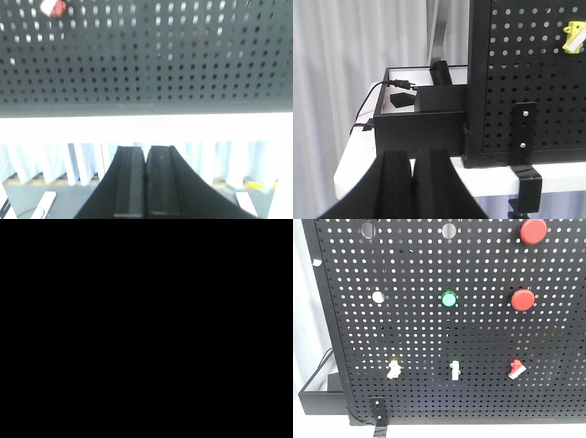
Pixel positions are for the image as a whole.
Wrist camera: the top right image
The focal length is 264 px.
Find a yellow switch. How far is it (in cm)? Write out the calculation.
Location: (575, 36)
Opposite edges: (576, 21), (576, 53)
Span in the image = 53 - 21 = 32 px
True span ≈ 3.8 cm
Depth = focal length × true span / span in the image = 264 × 3.8 / 32 = 31.3 cm
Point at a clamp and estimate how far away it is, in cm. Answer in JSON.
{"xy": [526, 171], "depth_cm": 35.9}
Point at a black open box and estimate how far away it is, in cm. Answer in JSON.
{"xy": [418, 115], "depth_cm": 38.0}
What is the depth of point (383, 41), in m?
1.036
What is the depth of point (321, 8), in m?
1.007
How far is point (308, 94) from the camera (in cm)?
106.3
